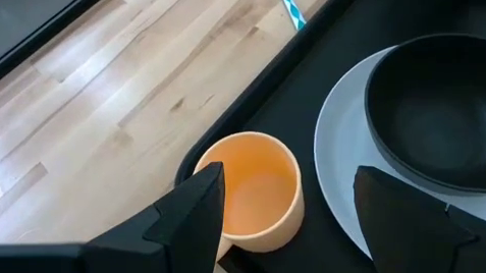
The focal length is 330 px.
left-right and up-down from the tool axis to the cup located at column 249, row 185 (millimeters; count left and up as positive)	22, -128
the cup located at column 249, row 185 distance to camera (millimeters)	345
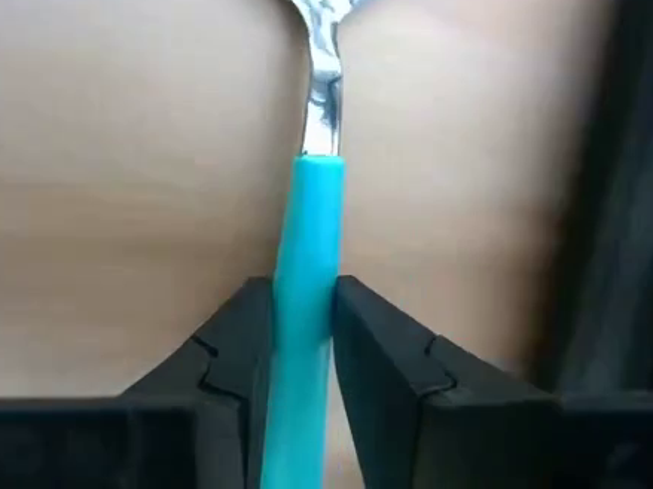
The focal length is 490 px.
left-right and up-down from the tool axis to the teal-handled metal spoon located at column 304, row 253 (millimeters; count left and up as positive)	2, 15
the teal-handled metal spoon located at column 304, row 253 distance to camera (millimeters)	99
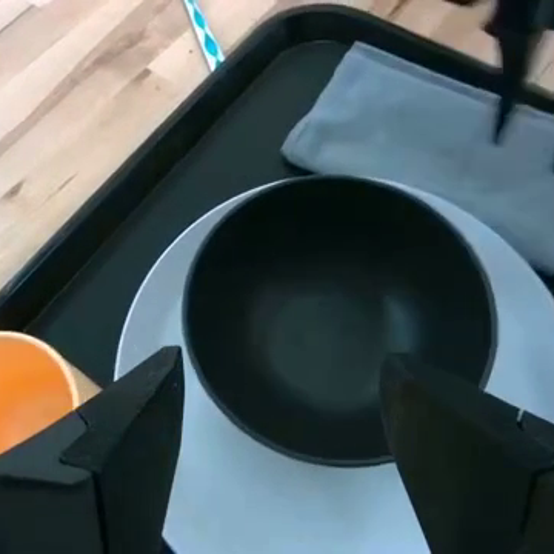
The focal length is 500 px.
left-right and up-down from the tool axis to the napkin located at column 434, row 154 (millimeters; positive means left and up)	-135, 18
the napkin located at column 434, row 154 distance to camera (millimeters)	368
